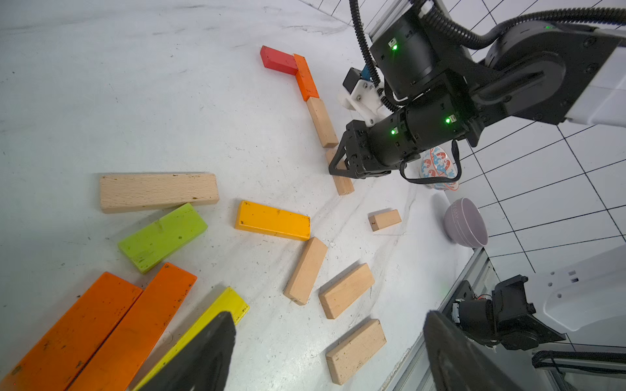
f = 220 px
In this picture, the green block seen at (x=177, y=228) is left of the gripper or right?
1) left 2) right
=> 1
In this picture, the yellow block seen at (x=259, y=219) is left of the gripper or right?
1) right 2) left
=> 2
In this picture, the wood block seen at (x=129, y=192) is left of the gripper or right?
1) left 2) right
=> 1
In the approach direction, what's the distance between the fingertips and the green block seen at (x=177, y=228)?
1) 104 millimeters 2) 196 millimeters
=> 1
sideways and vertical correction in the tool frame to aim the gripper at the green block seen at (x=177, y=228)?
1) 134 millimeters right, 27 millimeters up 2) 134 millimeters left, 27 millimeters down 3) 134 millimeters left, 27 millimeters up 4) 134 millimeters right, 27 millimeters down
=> 2
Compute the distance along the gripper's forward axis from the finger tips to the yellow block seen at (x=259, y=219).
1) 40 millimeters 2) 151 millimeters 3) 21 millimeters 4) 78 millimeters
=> 2
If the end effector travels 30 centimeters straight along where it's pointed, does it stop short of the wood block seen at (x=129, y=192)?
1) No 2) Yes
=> 1
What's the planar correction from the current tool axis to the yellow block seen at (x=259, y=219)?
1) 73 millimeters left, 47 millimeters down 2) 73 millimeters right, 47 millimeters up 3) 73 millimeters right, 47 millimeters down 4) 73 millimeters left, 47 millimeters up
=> 1
